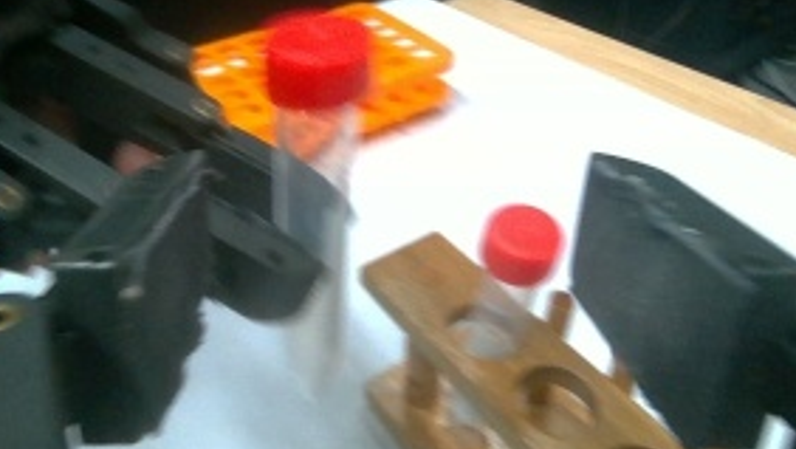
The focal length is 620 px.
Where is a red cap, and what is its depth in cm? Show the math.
Pixel: (520, 241)
Edge pixels: (508, 283), (533, 208)
Size in the image = sqrt((533 - 508)**2 + (283 - 208)**2) = 79 px
True size ~ 2.1 cm
Distance = focal length * true size / size in the image = 620 * 2.1 / 79 = 16.5 cm
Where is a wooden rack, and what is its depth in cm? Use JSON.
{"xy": [563, 441], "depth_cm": 16.0}
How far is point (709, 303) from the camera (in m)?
0.07
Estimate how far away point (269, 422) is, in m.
0.26
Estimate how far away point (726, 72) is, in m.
1.61
